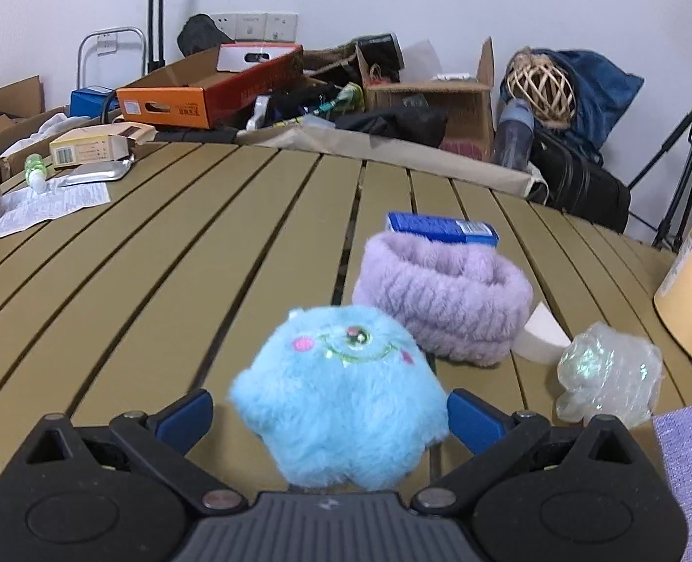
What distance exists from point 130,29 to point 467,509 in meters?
1.29

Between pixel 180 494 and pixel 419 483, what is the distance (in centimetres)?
11.9

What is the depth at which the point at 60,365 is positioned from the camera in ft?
0.52

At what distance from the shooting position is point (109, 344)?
0.18 metres

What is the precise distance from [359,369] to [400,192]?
1.021ft

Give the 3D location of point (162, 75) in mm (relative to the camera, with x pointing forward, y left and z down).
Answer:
(611, 377, -438)

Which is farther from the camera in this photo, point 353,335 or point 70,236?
point 70,236

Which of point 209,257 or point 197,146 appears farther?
point 197,146

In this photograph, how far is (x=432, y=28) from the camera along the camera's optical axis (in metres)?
0.81

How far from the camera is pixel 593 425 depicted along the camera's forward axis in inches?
3.13

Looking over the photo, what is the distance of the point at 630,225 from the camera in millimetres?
933

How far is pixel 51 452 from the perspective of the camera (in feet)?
0.21

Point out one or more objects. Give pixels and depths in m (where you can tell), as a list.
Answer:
- slatted table (161, 288): 0.226 m
- small box (97, 143): 0.393 m
- blue carton (441, 227): 0.226 m
- crumpled clear plastic wrapper (609, 374)
- white wedge (542, 340): 0.214 m
- fluffy light-blue plush toy (341, 397): 0.131 m

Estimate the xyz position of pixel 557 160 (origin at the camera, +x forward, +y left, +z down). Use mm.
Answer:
(495, -340, -196)

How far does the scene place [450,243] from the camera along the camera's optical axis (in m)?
0.22

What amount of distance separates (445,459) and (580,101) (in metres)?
0.93

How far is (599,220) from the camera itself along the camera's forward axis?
2.097 ft

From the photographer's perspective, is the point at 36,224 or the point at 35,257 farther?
the point at 36,224
